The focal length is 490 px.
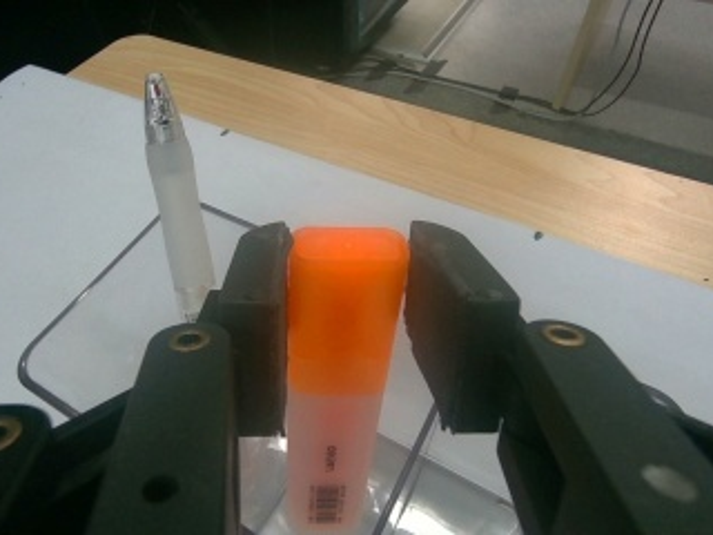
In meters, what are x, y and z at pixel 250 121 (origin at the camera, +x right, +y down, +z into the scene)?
(-0.078, -0.107, 0.349)

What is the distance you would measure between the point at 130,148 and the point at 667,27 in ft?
6.518

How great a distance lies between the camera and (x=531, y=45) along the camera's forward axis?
1.653 meters

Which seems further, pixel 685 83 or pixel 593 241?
pixel 685 83

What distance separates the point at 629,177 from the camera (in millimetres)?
312

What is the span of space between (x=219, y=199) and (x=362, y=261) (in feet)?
0.668

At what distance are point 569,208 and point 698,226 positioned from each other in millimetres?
68

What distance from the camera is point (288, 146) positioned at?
332 millimetres

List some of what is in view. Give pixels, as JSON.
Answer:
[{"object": "clear plastic box-shaped holder", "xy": [81, 324]}]

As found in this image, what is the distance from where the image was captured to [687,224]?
0.288 m

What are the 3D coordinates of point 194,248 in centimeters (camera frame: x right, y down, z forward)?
(-4.3, -0.5, 12.7)

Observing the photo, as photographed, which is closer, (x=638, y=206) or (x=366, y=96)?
(x=638, y=206)

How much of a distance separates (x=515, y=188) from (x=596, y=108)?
4.373 feet

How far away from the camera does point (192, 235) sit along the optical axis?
12.5 centimetres

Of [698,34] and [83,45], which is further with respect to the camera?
[698,34]

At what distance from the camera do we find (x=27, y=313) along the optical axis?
0.227 m

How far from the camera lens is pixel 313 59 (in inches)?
56.18

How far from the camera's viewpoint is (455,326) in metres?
0.078
